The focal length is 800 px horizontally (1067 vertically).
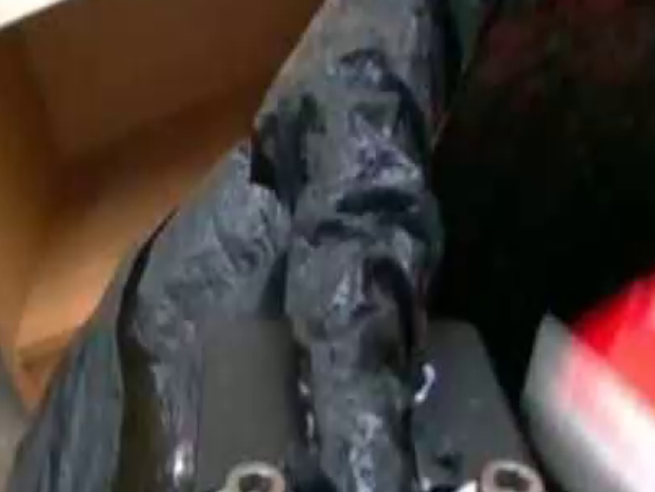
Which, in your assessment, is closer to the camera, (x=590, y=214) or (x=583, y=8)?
(x=583, y=8)

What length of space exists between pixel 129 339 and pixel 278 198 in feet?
0.105

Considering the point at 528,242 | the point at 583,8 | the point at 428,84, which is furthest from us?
the point at 528,242

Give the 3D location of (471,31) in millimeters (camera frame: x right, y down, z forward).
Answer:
(26, -30, 154)

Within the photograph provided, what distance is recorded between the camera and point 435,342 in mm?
122

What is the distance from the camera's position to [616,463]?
18.3 centimetres

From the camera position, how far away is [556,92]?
7.28 inches

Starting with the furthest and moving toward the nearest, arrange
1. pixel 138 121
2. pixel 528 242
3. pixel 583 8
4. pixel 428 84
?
1. pixel 138 121
2. pixel 528 242
3. pixel 583 8
4. pixel 428 84

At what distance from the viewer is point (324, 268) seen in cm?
11.5

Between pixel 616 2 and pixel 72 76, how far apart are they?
838 millimetres

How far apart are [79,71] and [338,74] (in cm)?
85.5

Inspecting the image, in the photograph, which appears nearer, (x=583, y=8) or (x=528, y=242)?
(x=583, y=8)

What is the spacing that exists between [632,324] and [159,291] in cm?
12.1

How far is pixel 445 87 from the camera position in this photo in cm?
14.8

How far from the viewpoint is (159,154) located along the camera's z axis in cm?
88.8

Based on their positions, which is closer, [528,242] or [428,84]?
[428,84]

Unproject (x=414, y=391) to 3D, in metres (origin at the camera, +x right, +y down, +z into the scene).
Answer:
(0.012, 0.015, 0.111)

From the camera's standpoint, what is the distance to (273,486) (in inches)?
3.65

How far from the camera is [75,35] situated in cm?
90.8

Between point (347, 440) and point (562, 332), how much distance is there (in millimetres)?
123

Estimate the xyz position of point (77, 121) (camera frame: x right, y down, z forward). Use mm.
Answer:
(-302, -112, 946)

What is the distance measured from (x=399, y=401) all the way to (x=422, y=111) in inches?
1.66

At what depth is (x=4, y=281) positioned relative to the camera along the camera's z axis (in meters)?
0.693
